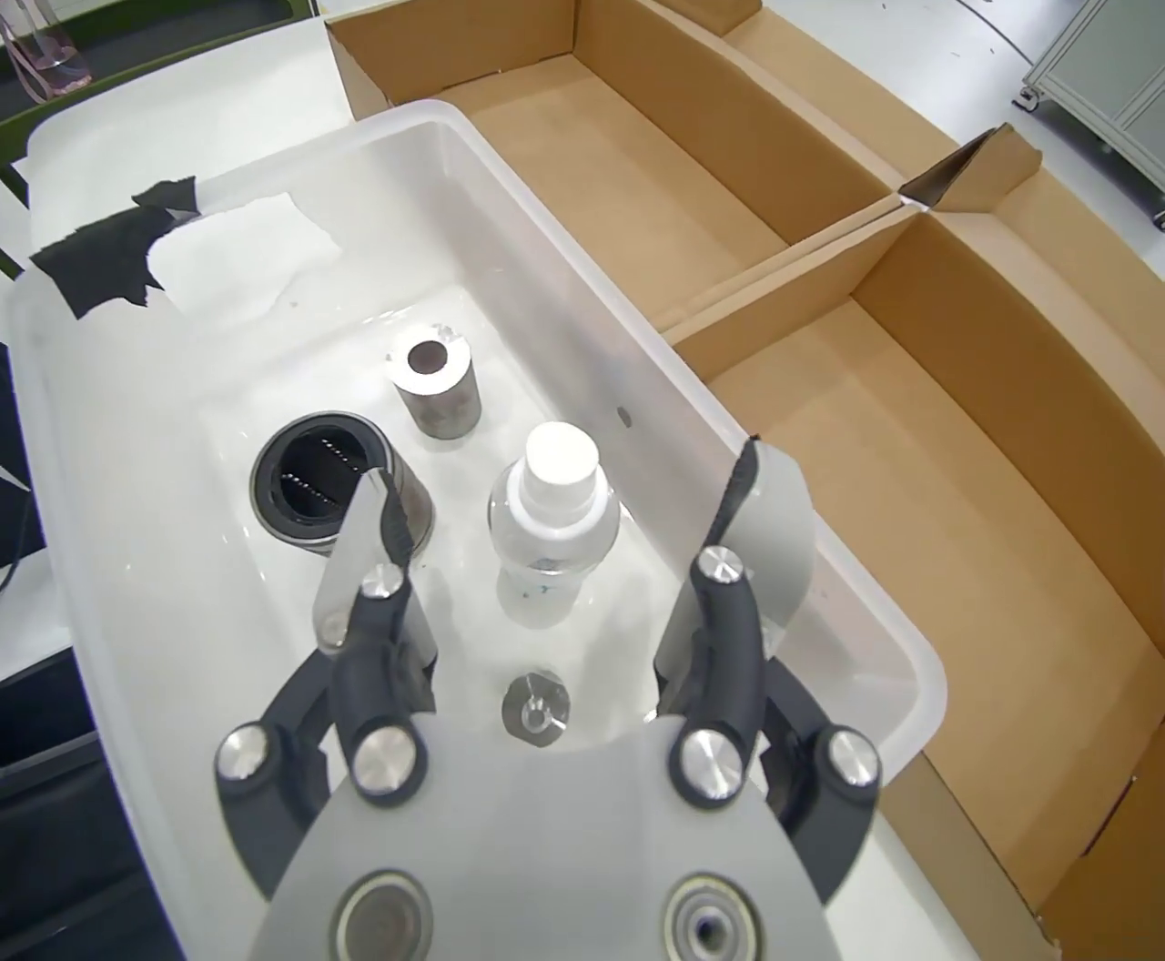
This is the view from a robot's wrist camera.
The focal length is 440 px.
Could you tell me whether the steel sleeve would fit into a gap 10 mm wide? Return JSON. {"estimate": false}
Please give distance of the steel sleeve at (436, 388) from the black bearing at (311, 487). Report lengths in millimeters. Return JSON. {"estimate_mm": 66}
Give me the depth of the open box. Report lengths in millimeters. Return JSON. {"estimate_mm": 232}
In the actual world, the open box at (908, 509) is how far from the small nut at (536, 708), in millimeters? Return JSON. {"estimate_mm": 223}
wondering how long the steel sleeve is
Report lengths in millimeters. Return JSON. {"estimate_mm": 59}
